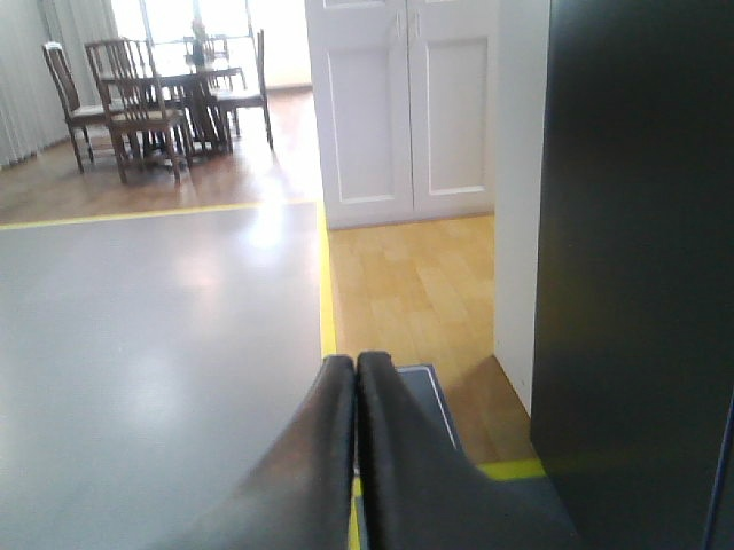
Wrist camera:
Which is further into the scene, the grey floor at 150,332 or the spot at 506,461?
The grey floor at 150,332

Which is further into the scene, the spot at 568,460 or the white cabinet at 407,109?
The white cabinet at 407,109

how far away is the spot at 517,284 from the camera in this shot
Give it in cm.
142.9 cm

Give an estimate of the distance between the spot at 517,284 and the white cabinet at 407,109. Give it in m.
1.293 m

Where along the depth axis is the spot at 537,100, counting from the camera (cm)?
118.2 cm

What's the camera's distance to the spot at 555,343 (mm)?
1132 mm

